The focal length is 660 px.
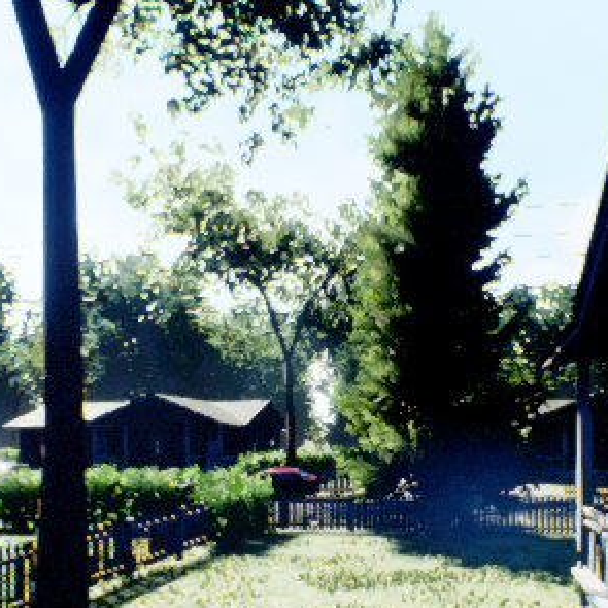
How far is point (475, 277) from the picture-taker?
20557 mm

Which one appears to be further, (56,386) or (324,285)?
(324,285)

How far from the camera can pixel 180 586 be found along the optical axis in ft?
44.9

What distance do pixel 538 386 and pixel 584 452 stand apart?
35.3 feet

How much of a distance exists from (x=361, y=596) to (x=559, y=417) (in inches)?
1485

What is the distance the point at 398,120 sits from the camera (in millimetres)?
23307

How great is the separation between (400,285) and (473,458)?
5686mm

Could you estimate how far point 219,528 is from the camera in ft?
61.8

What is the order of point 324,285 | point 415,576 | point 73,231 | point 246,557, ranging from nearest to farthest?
point 73,231, point 415,576, point 246,557, point 324,285

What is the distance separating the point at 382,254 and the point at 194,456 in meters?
32.0

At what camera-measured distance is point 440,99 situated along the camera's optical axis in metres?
22.8

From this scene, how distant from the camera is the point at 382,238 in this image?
838 inches

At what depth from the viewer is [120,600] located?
1251 cm

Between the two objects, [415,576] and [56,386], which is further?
[415,576]

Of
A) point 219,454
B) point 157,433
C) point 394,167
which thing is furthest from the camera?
point 157,433

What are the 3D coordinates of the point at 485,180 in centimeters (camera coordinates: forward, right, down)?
(2127, 576, -374)

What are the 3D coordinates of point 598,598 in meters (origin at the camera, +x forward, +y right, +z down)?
(7.69, 3.81, 3.79)

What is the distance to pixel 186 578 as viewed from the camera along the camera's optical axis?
14.5 metres

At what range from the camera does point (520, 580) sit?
13.5m

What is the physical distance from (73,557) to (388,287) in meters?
13.7

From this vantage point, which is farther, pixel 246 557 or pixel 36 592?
pixel 246 557

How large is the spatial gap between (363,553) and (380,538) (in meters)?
2.77

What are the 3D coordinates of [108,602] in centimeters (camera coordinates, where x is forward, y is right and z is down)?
(1225, -375, 576)
